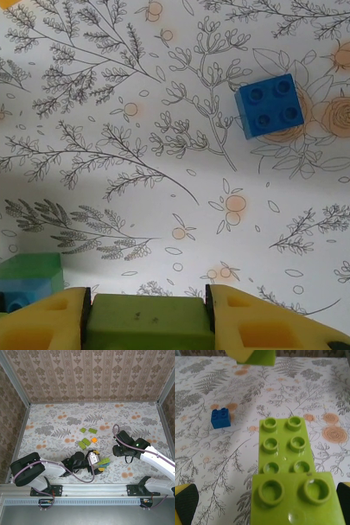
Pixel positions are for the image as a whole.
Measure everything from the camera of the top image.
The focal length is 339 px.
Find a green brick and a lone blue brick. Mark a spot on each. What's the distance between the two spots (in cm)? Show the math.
Green brick: pixel (148, 340), depth ≈ 7.7 cm
Lone blue brick: pixel (270, 106), depth ≈ 20.0 cm
Difference in the image plane ≈ 10.9 cm
Depth difference = 20.0 - 7.7 = 12.3 cm
Total distance = √(difference in the image plane² + depth difference²) = √(10.9² + 12.3²) = 16.4 cm
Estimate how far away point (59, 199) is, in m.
0.24
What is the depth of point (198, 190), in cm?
22.5
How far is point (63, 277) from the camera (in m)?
0.24
